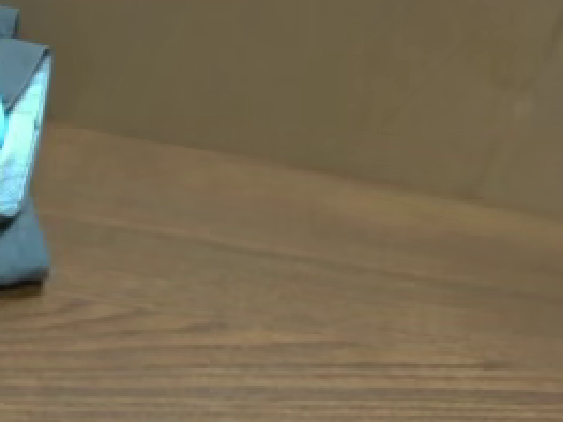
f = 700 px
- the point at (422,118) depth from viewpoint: 64.5 centimetres.
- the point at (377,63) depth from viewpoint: 61.1 centimetres.
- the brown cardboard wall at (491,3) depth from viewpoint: 60.3 centimetres.
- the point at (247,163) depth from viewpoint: 61.9 centimetres.
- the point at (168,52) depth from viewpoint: 57.4 centimetres.
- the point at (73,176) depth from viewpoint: 50.7 centimetres.
